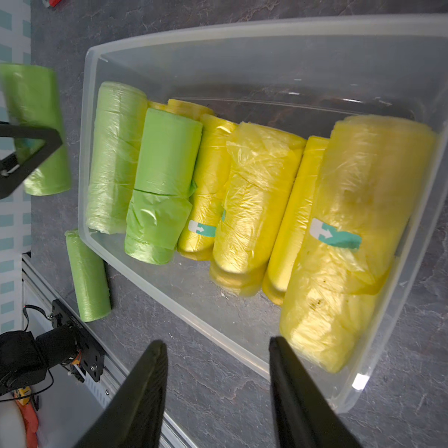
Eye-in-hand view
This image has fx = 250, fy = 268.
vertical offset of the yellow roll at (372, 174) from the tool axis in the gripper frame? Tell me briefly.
Go 5.0 cm up.

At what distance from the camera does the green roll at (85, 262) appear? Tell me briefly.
Estimated at 41.0 cm.

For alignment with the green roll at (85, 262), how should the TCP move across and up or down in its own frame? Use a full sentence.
It's 21.6 cm to the left and 15.7 cm down in the gripper's frame.

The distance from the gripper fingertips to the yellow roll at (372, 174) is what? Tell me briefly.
About 10.8 cm.

